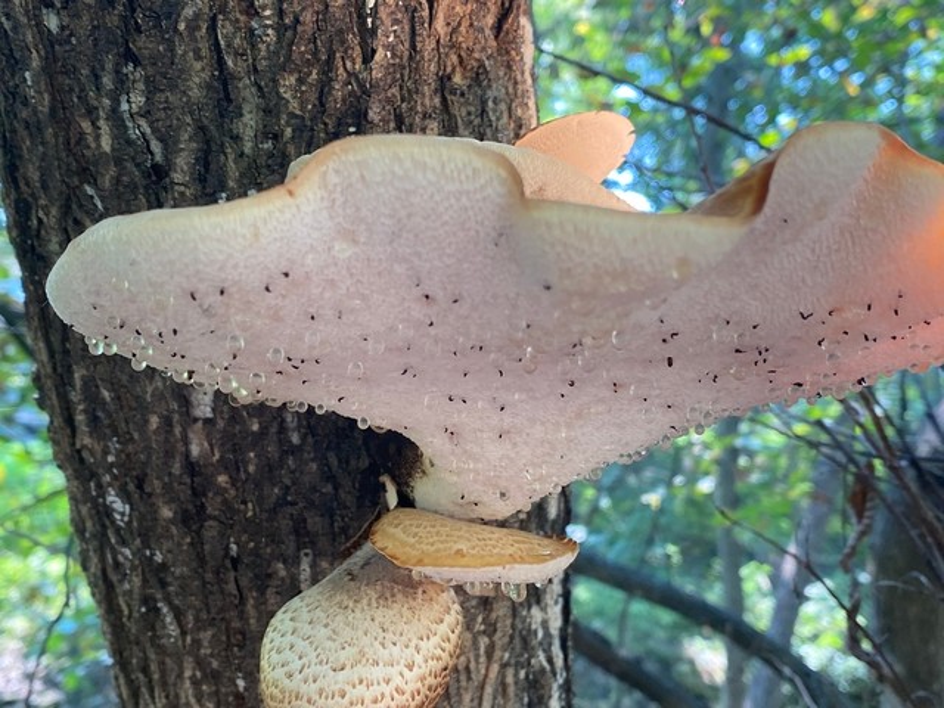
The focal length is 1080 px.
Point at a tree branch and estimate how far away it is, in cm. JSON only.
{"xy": [655, 96], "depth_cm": 86.1}
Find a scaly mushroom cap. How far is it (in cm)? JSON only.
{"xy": [468, 549], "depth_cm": 46.8}
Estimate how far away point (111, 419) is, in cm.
55.2
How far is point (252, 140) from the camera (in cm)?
52.4
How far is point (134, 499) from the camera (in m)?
0.56
